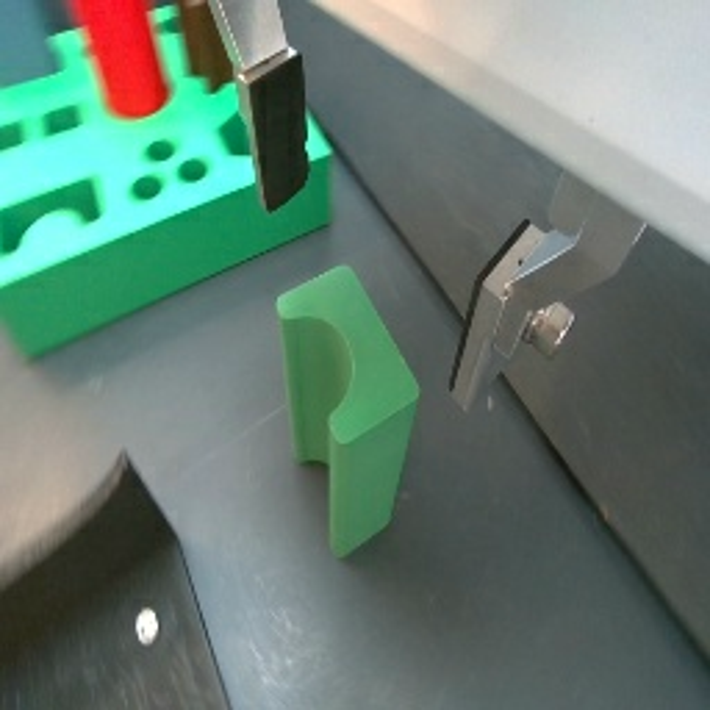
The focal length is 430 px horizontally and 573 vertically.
Q: Which is more close to camera, the surface at column 165, row 653 or the surface at column 478, row 170?
A: surface at column 165, row 653
Q: Tell me how far it is between the surface at column 669, row 264 and the surface at column 686, row 348. Measure in cm.
A: 3.4
Q: camera to the surface at column 508, row 467 distance pls
Measure in cm.
A: 25.8
